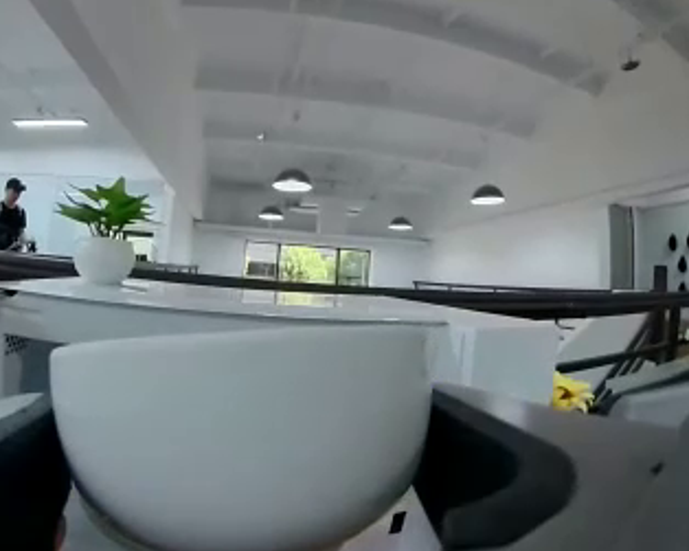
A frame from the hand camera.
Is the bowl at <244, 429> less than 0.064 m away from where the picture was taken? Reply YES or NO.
YES
